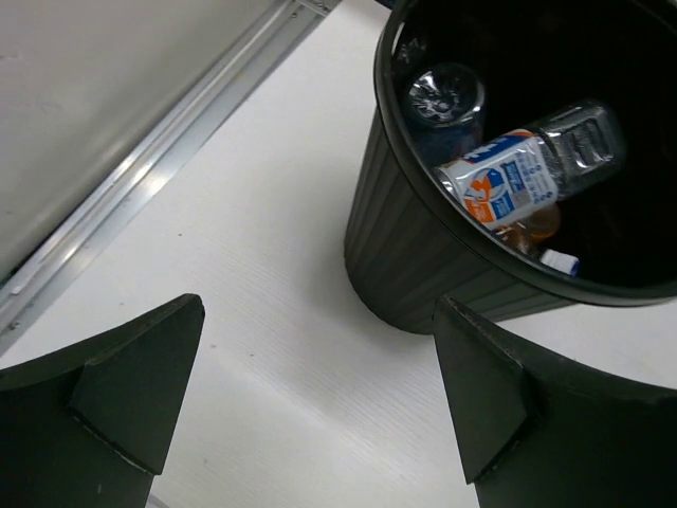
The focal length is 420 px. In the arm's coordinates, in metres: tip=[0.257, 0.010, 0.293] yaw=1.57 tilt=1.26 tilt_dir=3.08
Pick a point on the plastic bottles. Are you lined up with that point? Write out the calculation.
Plastic bottles: pixel (518, 180)
Where the gripper would land if lowered straight down: (275, 377)
Offset right in the image ≈ 0.154 m
Offset up in the image ≈ 0.118 m
Image right, in the arm's axes = (cos(yaw), sin(yaw)) = (cos(1.57), sin(1.57)) = (0.001, 1.000)
Image up, in the arm's axes = (-sin(yaw), cos(yaw)) = (-1.000, 0.001)
Move = offset right × image right + offset up × image up = 0.154 × (0.001, 1.000) + 0.118 × (-1.000, 0.001) = (-0.118, 0.154) m
Goal = tip + move = (0.257, 0.010) + (-0.118, 0.154) = (0.139, 0.164) m
Length of the move = √((-0.118)² + 0.154²) = 0.194 m
Lined up (within 0.02 m)? 0.194 ≥ 0.02, so no
